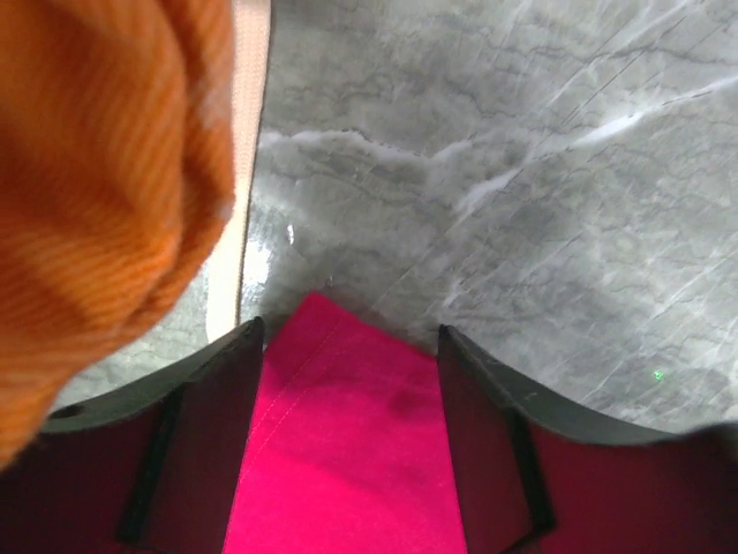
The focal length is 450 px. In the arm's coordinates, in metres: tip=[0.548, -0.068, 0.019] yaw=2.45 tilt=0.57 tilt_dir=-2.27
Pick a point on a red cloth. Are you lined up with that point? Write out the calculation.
Red cloth: pixel (347, 472)
Where the gripper would land: (350, 328)
Gap right in the image: about 0.000 m
Gap up in the image: about -0.061 m
Image right, in the arm's axes = (cos(yaw), sin(yaw)) = (cos(2.45), sin(2.45)) = (-0.770, 0.638)
Image up, in the arm's axes = (-sin(yaw), cos(yaw)) = (-0.638, -0.770)
Move = gap right * image right + gap up * image up = 0.000 * (-0.770, 0.638) + (-0.061) * (-0.638, -0.770) = (0.039, 0.047) m
Goal = tip + move = (0.548, -0.068) + (0.039, 0.047) = (0.587, -0.021) m
Length of the move = sqrt(0.039^2 + 0.047^2) = 0.061 m
Lined up (within 0.02 m)? 0.061 >= 0.02, so no
